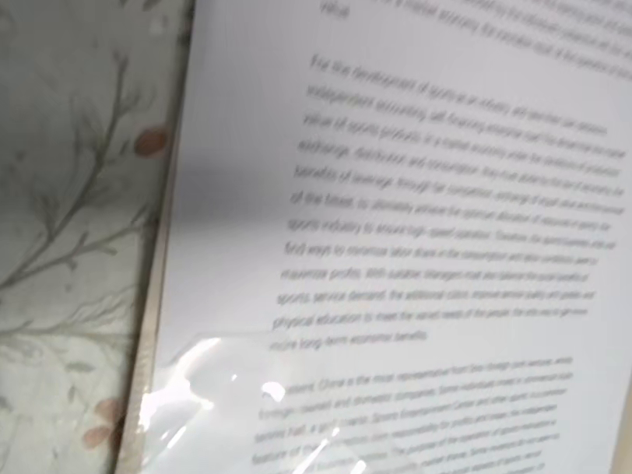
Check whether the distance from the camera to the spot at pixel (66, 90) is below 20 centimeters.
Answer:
Yep.
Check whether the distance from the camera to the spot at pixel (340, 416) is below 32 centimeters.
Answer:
Yep.
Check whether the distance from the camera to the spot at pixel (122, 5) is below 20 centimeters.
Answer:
Yep.
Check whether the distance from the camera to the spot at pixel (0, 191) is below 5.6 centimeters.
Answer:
Nope.
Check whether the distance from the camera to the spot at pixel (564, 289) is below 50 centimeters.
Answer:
Yep.
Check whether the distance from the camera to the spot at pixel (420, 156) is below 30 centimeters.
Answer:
Yep.
